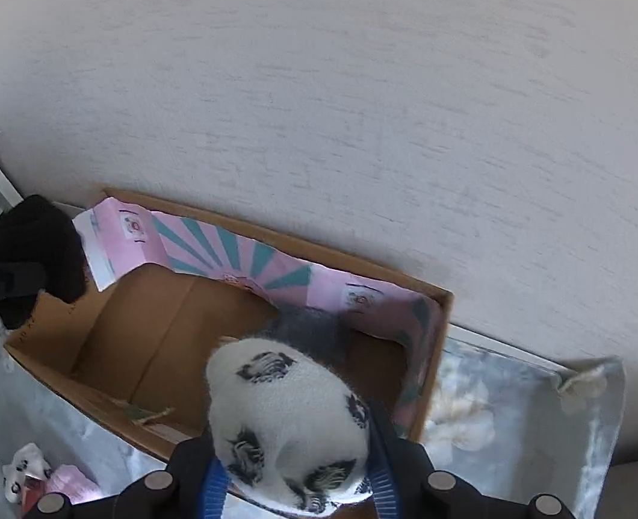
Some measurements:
Find the distance between the spot at pixel column 470, row 469 and the camera. Answer in m. Format: JSON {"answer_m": 0.258}
distance from camera to the spot at pixel column 58, row 399, in m? Format: JSON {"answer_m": 0.270}
In this image, is the spot at pixel column 14, row 341 over 0.5m away from the camera? Format: JSON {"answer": false}
Find the depth of the spot at pixel column 221, row 217. Answer in m. Format: JSON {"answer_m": 0.275}
Calculate the distance from the spot at pixel column 131, row 507 to the spot at pixel column 58, row 399. Answer in m. Format: JSON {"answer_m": 0.310}
